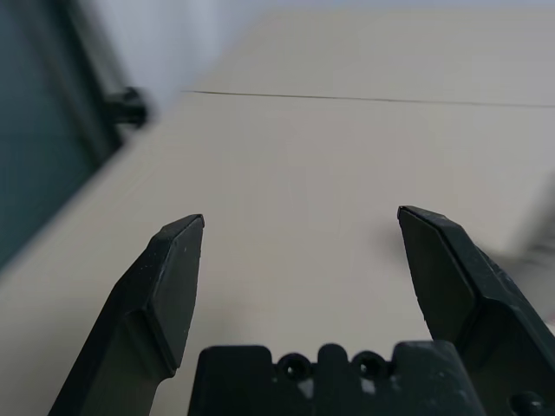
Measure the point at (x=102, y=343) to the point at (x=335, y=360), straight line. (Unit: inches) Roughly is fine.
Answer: 2 in
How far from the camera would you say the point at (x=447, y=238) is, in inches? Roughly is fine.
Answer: 4 in
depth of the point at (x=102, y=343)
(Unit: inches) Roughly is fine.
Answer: 3 in
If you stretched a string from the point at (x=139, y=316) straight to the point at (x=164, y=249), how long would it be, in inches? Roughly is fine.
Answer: 1 in
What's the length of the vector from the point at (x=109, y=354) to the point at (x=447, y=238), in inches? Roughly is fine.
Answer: 3 in
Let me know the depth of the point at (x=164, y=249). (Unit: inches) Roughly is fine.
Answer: 4 in
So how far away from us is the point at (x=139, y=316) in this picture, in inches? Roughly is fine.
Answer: 3 in
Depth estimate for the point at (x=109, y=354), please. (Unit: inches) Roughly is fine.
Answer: 3 in
